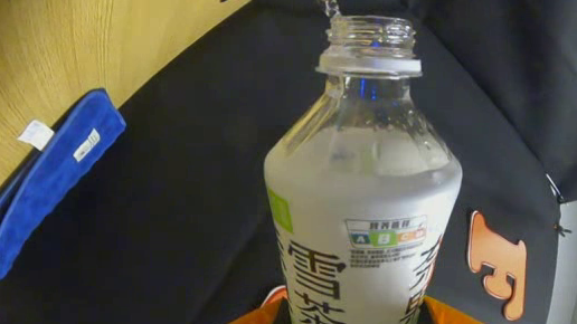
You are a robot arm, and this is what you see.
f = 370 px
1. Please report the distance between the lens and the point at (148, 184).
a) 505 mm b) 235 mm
a) 505 mm
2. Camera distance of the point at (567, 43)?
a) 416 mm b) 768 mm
b) 768 mm
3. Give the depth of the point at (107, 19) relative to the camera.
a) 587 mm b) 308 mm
b) 308 mm
